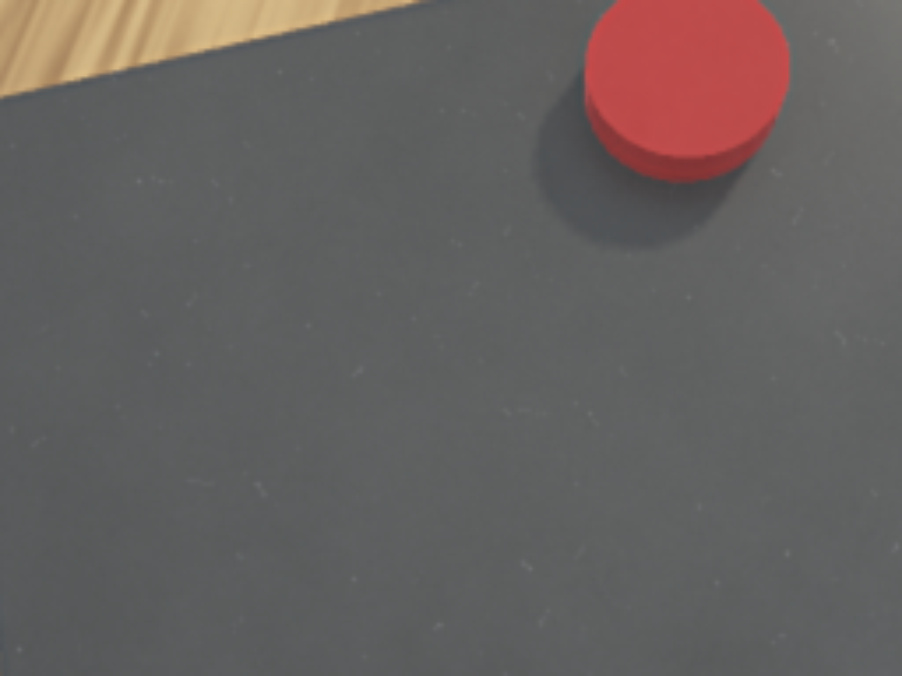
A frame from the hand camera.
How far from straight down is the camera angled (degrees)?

17

